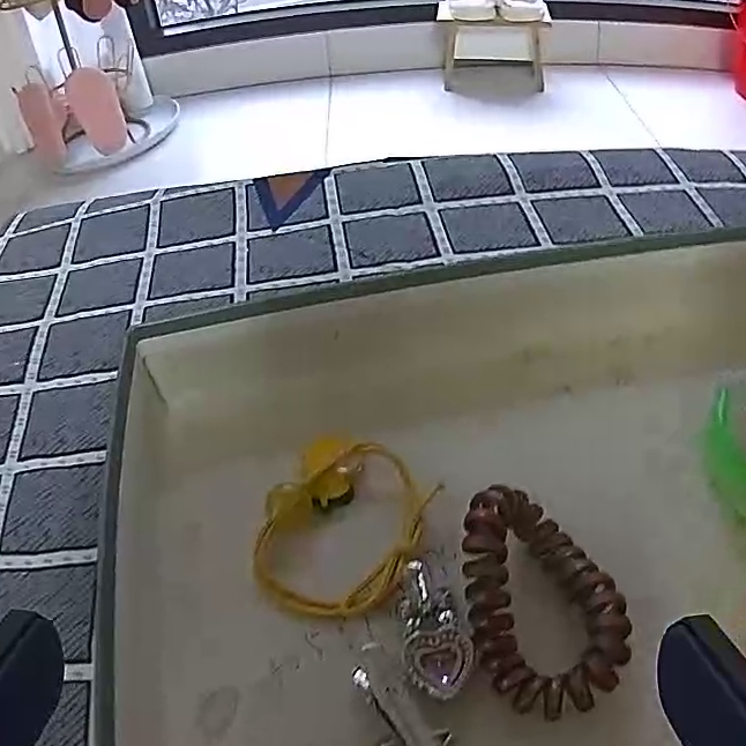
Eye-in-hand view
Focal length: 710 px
Query: Which side of the shallow beige tray at pixel (564, 380) would you tap to send it toward the middle of the picture, left or right?
Result: Right
Query: Suppose the lens faces south horizontally: is the shallow beige tray at pixel (564, 380) more to the east or west of the image centre?
Result: West
